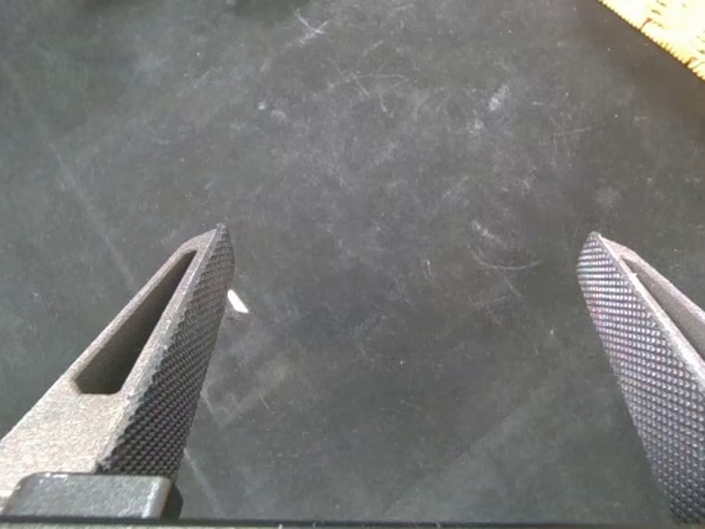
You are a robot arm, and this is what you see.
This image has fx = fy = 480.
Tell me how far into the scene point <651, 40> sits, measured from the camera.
Depth: 0.259 m.
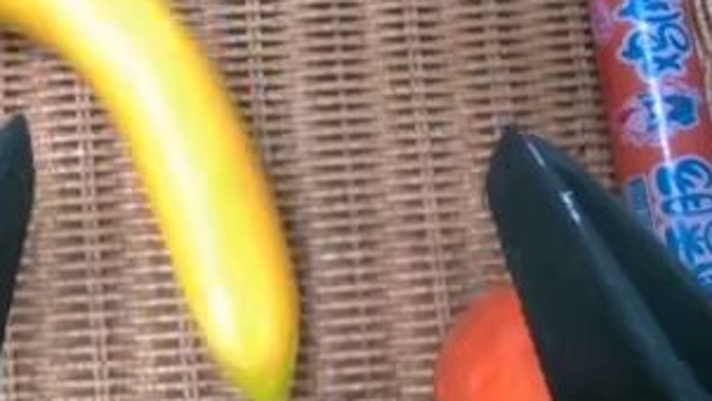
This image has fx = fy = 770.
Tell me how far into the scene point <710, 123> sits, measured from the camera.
Depth: 0.271 m.
